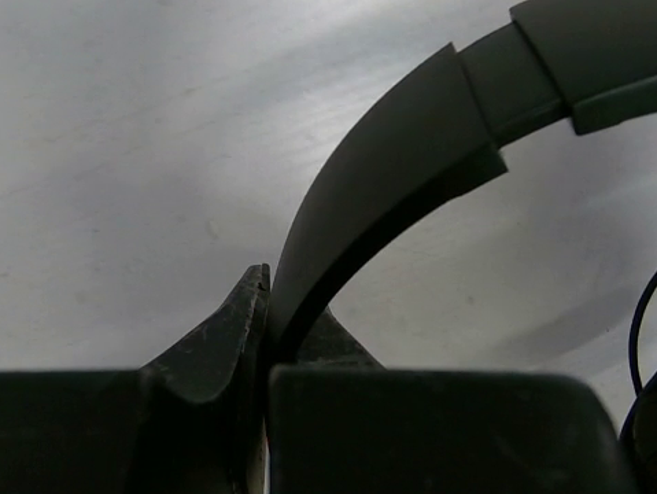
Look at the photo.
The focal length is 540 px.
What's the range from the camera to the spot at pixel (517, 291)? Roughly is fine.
0.19 metres
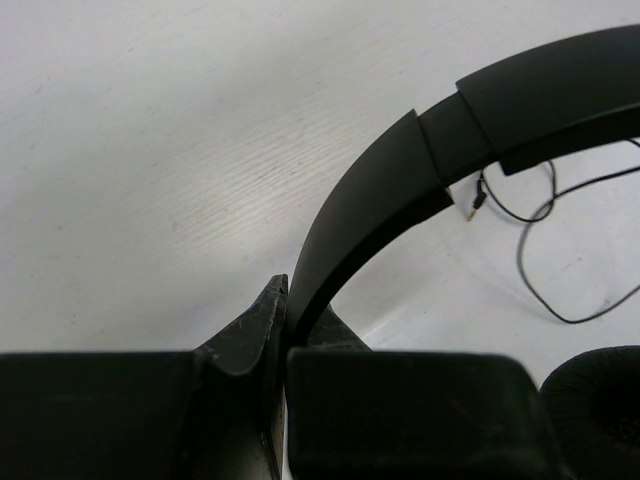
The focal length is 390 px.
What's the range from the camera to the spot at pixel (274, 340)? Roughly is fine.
0.09 metres
